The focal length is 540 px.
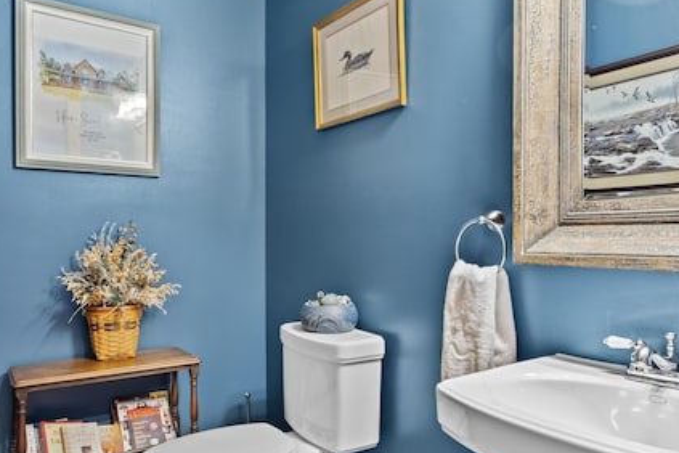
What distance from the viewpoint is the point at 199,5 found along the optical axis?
2336 millimetres

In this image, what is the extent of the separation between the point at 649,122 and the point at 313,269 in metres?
1.31

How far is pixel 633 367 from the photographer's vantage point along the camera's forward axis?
1.06m

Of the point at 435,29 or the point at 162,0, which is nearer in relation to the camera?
the point at 435,29

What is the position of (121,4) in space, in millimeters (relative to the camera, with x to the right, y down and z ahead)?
(-868, -880, 2146)

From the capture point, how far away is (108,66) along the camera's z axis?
2.10 metres

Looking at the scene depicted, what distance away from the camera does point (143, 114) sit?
2.16 metres

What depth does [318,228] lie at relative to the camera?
6.97ft

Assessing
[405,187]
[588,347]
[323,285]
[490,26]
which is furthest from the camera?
[323,285]

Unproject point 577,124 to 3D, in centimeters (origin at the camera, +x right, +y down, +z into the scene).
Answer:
(54, -23, 126)

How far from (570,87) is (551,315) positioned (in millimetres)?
533

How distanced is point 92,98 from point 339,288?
1.19 m

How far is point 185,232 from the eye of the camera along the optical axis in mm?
2258

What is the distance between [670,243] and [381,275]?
91 centimetres

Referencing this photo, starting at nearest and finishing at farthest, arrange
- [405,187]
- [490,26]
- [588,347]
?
[588,347], [490,26], [405,187]

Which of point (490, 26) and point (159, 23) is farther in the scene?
point (159, 23)

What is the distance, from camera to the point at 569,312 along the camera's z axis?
4.12 feet

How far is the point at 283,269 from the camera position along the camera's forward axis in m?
2.35

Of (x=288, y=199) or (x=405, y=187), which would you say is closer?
(x=405, y=187)

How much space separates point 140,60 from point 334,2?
0.81 metres

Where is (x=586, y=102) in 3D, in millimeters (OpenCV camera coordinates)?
(560, -281, 1250)

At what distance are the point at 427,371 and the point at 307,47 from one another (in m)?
1.37

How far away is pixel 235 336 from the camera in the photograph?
7.77 ft
